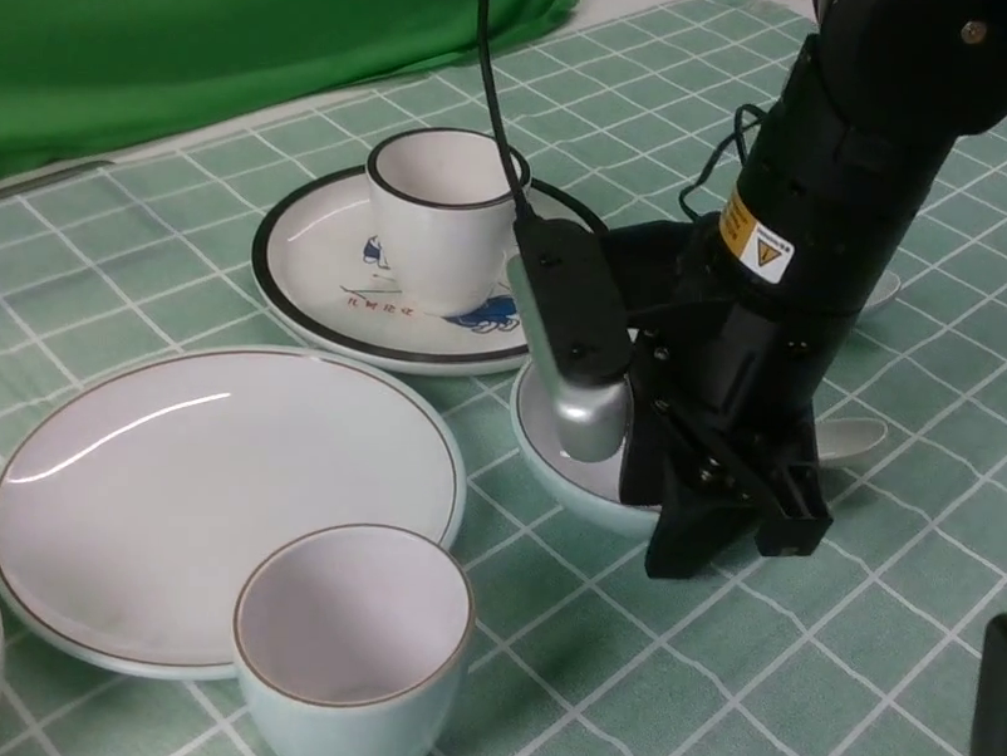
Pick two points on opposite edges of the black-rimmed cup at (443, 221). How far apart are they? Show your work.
True size ≈ 9.4 cm
Edge pixels: (434, 128), (453, 316)
Apparent size = √((453 - 434)² + (316 - 128)²) = 189 px
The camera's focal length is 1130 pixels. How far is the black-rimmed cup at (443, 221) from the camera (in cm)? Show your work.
Distance from the camera = focal length × true size / apparent size = 1130 × 9.4 / 189 = 56.2 cm
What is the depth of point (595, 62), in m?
0.84
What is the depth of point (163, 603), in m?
0.43
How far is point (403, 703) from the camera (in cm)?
33.2
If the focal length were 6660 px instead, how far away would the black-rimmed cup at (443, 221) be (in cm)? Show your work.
Distance from the camera = focal length × true size / apparent size = 6660 × 9.4 / 189 = 331.2 cm
